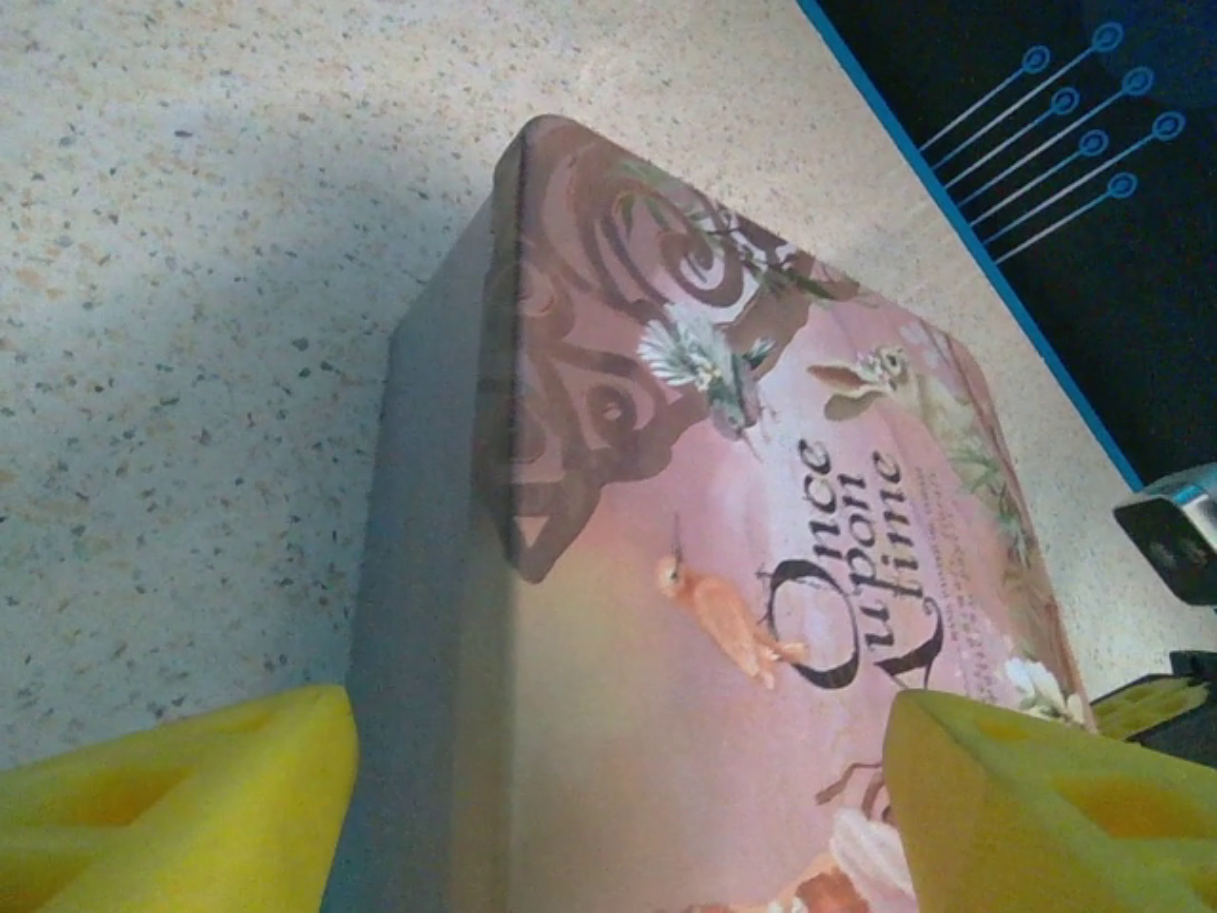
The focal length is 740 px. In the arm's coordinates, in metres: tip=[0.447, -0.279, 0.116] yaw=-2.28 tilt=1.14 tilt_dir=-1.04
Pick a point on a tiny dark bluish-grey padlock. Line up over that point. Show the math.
Tiny dark bluish-grey padlock: at (1168, 518)
Where the gripper would land: (546, 748)
Offset right in the picture ≈ 0.217 m
Offset up in the picture ≈ 0.093 m
Picture right, in the arm's axes = (cos(yaw), sin(yaw)) = (cos(-2.28), sin(-2.28)) = (-0.651, -0.759)
Picture up, in the arm's axes = (-sin(yaw), cos(yaw)) = (0.759, -0.651)
Move = offset right × picture right + offset up × picture up = 0.217 × (-0.651, -0.759) + 0.093 × (0.759, -0.651) = (-0.071, -0.225) m
New position = tip + move = (0.447, -0.279) + (-0.071, -0.225) = (0.376, -0.504) m
Distance to move = √((-0.071)² + (-0.225)²) = 0.236 m
Already lined up (within 0.02 m)? 0.236 ≥ 0.02, so no
